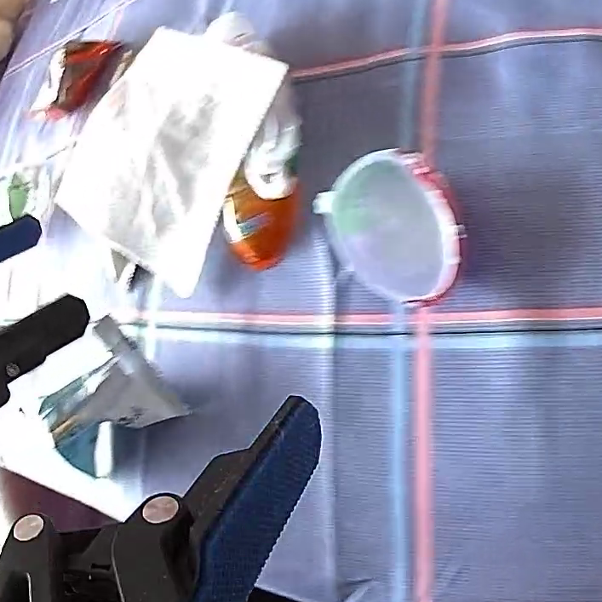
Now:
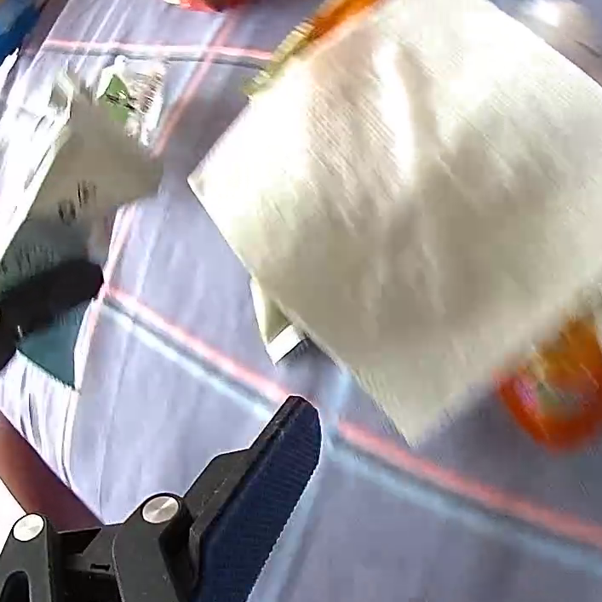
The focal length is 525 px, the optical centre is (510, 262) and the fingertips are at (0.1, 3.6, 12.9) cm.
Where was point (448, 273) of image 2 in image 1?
[175, 182]
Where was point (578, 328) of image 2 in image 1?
[237, 179]
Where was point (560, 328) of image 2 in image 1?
[232, 183]
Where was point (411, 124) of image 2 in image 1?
[147, 115]
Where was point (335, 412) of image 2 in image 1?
[154, 306]
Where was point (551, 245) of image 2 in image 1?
[217, 141]
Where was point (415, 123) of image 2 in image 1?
[150, 114]
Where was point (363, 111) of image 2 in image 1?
[127, 121]
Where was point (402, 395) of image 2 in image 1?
[175, 269]
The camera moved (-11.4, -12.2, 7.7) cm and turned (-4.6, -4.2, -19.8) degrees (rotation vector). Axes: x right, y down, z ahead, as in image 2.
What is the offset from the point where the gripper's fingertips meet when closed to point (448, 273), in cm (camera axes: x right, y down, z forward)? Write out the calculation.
In image 1: (175, 182)
Lens distortion: too large to triangulate
Depth ~ 16.9 cm
Right of the camera = (x - centre x) * depth / focal length = (448 - 510) * 16.9 / 525 = -2.0 cm
Down from the camera = (y - centre y) * depth / focal length = (273 - 262) * 16.9 / 525 = 0.4 cm
From the fingertips = (right, down, depth) - fingertips = (-2.0, 0.4, 16.9) - (0.1, 3.6, 12.9) = (-2.1, -3.2, 4.0) cm
Between the fingers? no
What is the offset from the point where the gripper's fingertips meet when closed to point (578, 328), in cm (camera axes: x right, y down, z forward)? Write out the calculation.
In image 1: (237, 179)
Lens distortion: too large to triangulate
Depth ~ 16.5 cm
Right of the camera = (x - centre x) * depth / focal length = (578 - 510) * 16.5 / 525 = 2.1 cm
Down from the camera = (y - centre y) * depth / focal length = (328 - 262) * 16.5 / 525 = 2.1 cm
From the fingertips = (right, down, depth) - fingertips = (2.1, 2.1, 16.5) - (0.1, 3.6, 12.9) = (2.0, -1.5, 3.6) cm
Between the fingers? no
